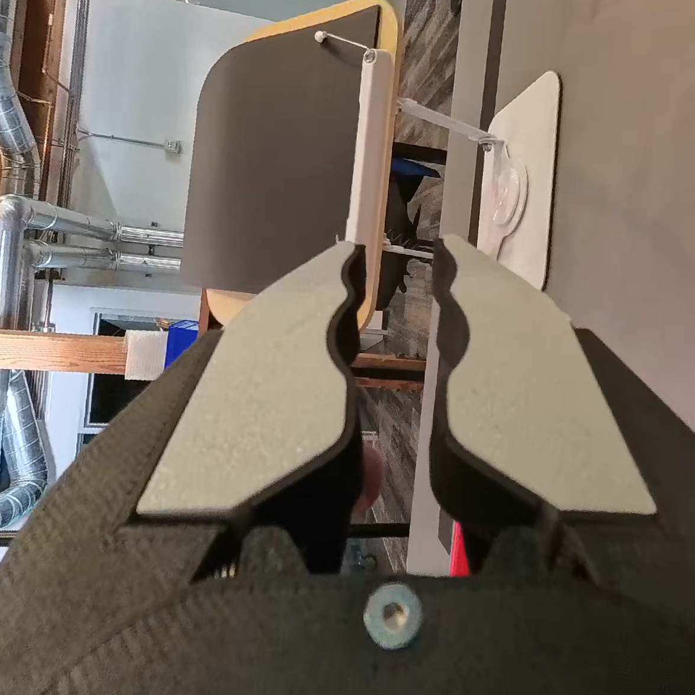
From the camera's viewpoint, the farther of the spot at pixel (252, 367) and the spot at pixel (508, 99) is the spot at pixel (508, 99).
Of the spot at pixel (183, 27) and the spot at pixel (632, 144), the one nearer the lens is the spot at pixel (632, 144).
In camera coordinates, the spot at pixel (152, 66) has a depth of 4.332 m.
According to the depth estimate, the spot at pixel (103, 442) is 0.078 m from the camera.
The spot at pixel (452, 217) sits 0.687 m from the camera.
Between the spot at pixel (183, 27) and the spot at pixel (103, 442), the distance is 5.401 m.
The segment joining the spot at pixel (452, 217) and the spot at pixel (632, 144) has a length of 0.388 m.
